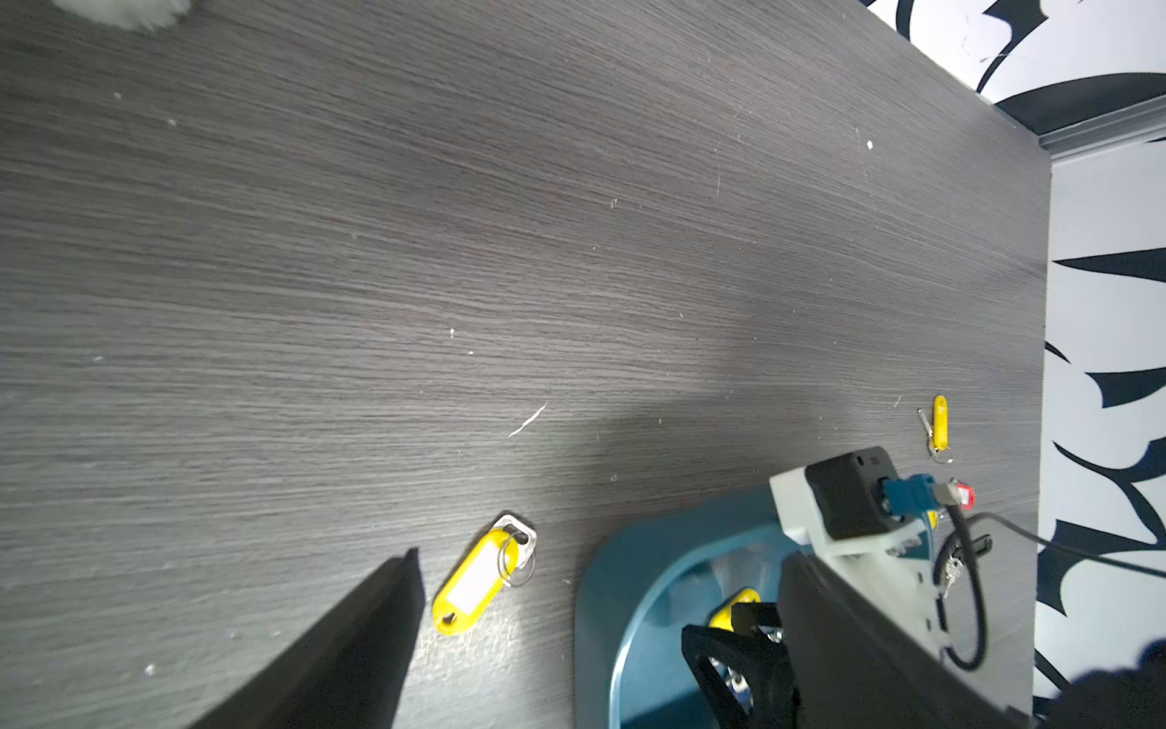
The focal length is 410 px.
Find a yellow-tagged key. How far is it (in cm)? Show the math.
Pixel: (480, 578)
Edge pixels: (463, 560), (498, 591)
Size in the image = √((498 − 463)² + (591 − 560)²) = 47 px
Physical size ≈ 2.3 cm
Depth = focal length × physical size ÷ size in the image = 410 × 2.3 ÷ 47 = 20.1 cm
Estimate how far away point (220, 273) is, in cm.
15.7
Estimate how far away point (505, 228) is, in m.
0.209
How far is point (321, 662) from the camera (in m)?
0.063
